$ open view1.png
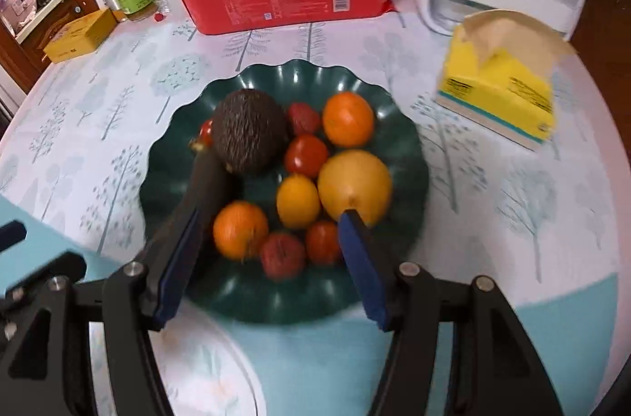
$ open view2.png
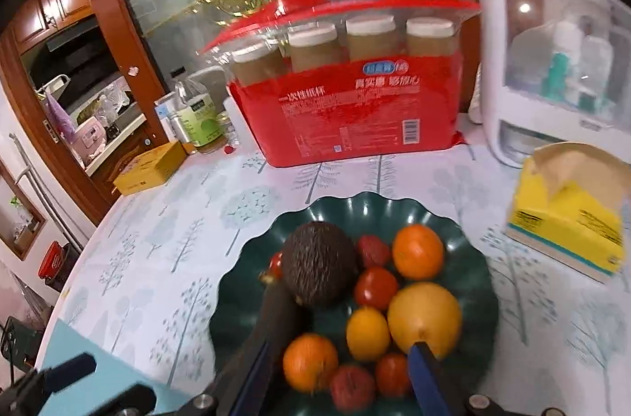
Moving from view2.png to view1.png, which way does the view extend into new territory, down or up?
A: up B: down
B
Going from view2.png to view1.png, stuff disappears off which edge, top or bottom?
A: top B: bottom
A
